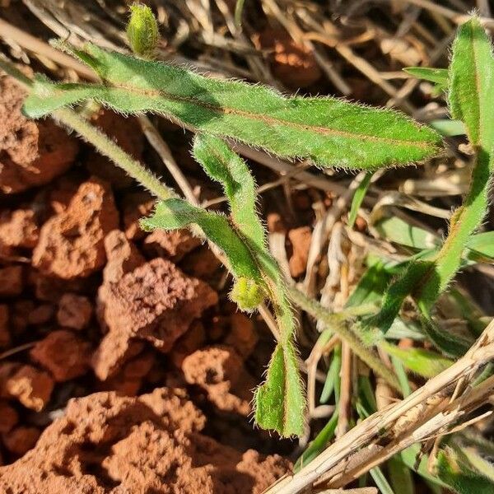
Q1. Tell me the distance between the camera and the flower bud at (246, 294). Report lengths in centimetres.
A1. 12.3

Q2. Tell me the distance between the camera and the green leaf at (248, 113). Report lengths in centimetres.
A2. 13.1

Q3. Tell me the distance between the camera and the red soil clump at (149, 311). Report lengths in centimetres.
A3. 14.0

